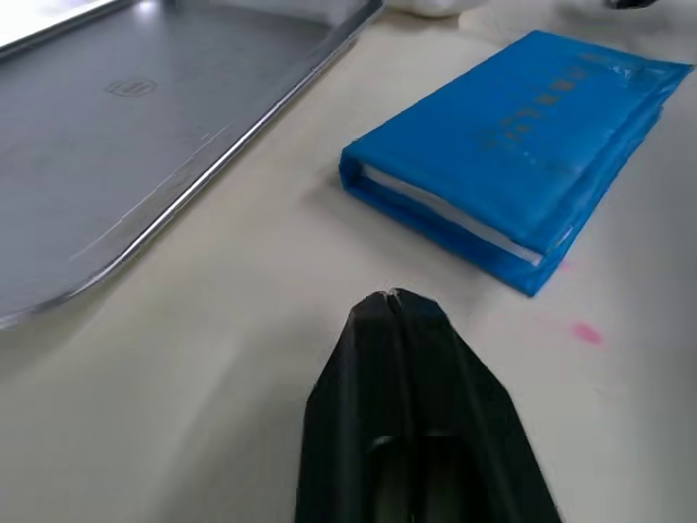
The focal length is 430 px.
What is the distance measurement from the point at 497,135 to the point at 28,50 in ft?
0.962

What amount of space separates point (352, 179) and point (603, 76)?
0.140 m

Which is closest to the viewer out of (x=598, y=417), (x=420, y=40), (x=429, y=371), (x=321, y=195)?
(x=429, y=371)

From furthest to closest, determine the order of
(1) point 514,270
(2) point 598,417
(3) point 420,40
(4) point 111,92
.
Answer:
(3) point 420,40
(4) point 111,92
(1) point 514,270
(2) point 598,417

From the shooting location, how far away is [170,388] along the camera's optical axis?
122 millimetres

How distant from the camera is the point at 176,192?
16.6 cm

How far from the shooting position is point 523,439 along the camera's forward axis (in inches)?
2.37

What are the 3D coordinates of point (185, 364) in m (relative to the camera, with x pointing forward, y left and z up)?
(0.127, 0.049, -0.031)

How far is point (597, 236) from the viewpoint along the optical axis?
0.171 meters

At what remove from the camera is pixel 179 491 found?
0.105 metres

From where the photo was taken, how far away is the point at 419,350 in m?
0.070

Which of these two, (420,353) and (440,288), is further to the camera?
(440,288)

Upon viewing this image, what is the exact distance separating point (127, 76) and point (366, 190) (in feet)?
0.568

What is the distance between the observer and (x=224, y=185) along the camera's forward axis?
0.181m

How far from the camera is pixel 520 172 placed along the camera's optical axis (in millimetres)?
156

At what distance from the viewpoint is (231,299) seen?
0.143m

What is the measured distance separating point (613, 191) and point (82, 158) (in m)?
0.242

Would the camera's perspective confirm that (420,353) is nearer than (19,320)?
Yes

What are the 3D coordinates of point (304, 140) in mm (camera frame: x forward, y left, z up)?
(207, 22, 59)

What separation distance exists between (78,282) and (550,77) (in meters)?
0.220

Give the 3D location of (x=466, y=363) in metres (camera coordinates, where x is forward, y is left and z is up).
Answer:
(0.068, -0.019, -0.016)

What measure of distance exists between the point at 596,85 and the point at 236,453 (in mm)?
219

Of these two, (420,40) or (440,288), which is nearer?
(440,288)
